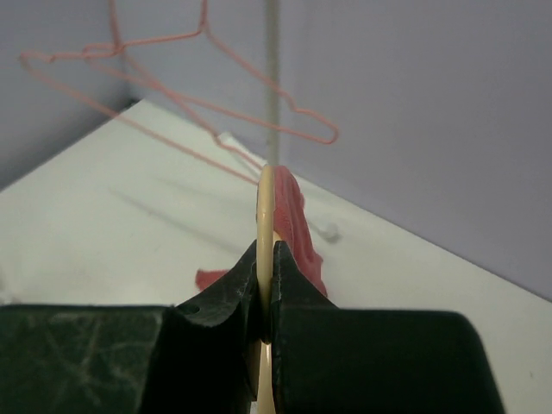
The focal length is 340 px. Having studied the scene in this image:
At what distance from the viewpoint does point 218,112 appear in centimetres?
79.2

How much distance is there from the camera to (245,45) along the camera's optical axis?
61.5cm

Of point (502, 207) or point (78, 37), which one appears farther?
point (78, 37)

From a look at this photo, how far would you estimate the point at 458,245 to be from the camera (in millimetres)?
666

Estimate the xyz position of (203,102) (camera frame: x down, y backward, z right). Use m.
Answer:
(-0.240, -0.793, -0.189)

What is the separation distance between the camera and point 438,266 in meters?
0.662

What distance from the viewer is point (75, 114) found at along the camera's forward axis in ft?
2.715

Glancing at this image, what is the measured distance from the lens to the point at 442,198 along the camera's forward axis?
61.3cm

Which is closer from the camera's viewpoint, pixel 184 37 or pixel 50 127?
pixel 184 37

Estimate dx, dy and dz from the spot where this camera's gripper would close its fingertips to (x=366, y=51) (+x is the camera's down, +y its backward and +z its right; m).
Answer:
(-0.250, -0.358, 0.130)

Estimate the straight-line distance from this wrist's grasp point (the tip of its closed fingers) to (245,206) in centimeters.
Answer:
58.1

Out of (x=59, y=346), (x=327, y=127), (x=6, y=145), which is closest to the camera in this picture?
(x=59, y=346)

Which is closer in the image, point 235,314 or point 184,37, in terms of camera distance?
point 235,314

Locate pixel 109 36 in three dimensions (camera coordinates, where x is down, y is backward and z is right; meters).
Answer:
(-0.408, -0.814, -0.422)

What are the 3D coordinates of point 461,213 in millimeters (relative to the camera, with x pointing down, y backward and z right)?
(16, -611, 322)

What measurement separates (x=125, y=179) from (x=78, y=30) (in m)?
0.349

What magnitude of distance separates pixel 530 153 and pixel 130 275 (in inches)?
26.70

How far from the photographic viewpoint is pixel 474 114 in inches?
19.03

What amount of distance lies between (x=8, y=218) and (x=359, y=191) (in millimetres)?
717

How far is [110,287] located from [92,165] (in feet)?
1.059

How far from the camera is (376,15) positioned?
18.37 inches

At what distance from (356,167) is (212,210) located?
1.017ft

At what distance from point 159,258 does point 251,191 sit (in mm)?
237

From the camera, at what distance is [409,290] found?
629mm

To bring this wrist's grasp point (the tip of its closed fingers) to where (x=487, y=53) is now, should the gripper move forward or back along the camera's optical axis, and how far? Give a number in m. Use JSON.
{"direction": "forward", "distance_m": 0.276}

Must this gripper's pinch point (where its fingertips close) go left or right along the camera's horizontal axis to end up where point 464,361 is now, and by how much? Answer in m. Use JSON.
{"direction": "right", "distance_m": 0.022}

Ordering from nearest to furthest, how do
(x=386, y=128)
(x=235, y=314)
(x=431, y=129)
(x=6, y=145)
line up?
(x=235, y=314)
(x=431, y=129)
(x=386, y=128)
(x=6, y=145)
